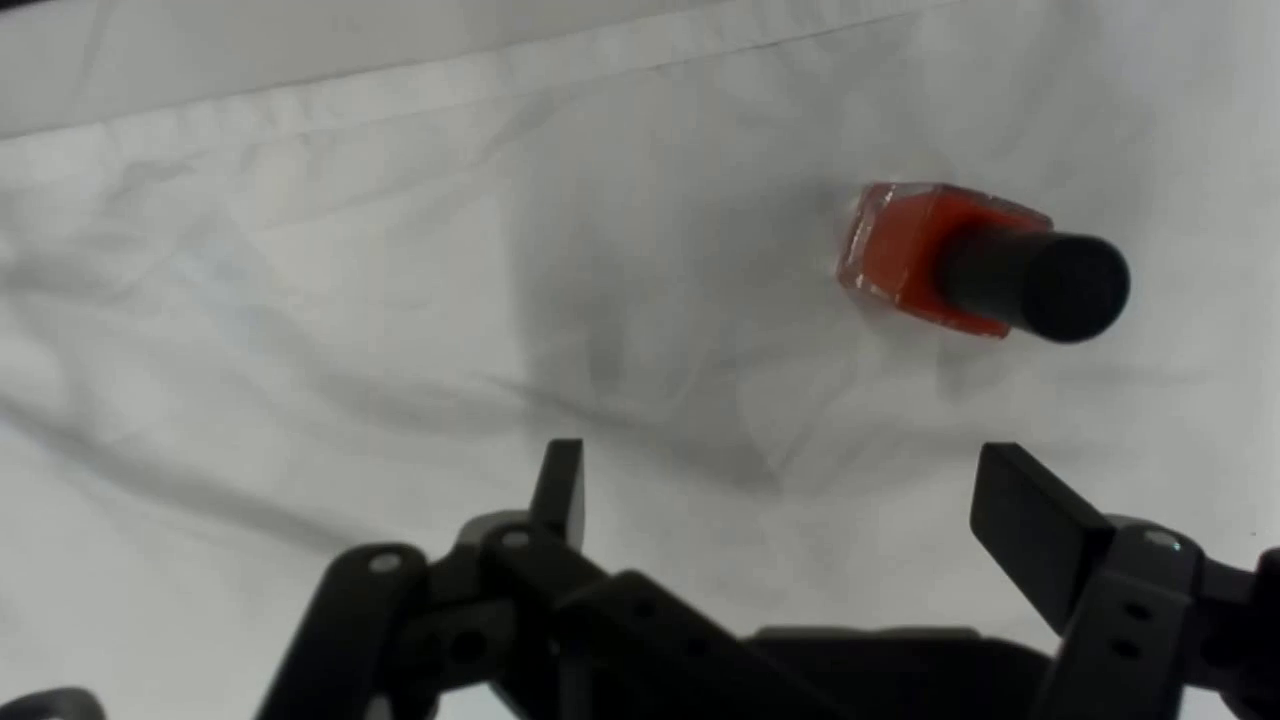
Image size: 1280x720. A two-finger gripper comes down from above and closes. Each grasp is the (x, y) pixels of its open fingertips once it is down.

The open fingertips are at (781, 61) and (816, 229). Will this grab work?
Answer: No

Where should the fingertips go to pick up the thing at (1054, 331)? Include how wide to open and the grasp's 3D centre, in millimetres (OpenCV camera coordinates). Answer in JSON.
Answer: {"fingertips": [[970, 187], [997, 341]], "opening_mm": 31, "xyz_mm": [67, -19, 144]}

